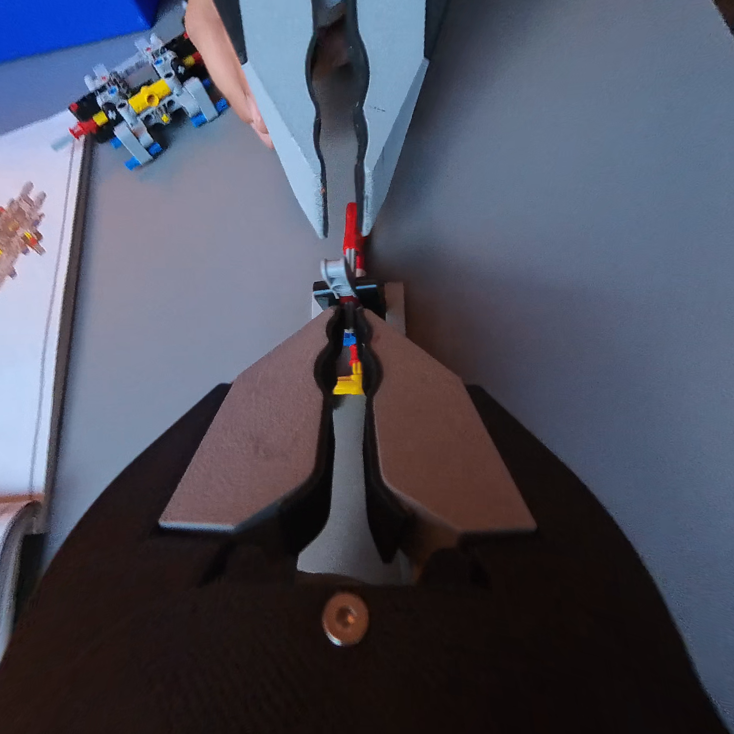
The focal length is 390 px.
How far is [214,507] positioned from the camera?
6.8 centimetres

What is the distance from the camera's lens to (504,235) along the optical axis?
17.1 centimetres

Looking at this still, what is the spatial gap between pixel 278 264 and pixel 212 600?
0.531ft

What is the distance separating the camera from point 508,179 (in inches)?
7.05

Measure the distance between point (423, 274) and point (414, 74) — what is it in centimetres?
7.4

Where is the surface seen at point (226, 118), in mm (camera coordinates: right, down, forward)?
(-87, -153, 226)

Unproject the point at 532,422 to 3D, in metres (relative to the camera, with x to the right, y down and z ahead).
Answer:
(0.061, 0.020, 0.148)

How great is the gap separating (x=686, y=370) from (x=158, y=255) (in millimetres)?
244

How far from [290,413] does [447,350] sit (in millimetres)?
91

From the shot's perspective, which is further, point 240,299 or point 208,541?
point 240,299

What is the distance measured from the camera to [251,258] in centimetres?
19.3

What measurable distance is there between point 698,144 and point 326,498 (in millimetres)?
211

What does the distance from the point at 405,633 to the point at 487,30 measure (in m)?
0.28

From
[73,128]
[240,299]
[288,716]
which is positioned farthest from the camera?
[73,128]

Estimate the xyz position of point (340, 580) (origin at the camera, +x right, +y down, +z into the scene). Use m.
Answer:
(-0.010, 0.077, 0.145)

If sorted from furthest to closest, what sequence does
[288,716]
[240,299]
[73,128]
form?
[73,128] > [240,299] > [288,716]

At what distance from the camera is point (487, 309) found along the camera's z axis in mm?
163

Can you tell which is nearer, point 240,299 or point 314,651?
point 314,651

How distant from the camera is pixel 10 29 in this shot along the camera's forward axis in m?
0.27

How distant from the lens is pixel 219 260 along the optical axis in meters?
0.20

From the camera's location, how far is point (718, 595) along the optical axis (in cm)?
12.5

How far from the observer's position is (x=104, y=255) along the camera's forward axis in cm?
21.3

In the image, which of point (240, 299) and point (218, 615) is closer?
point (218, 615)
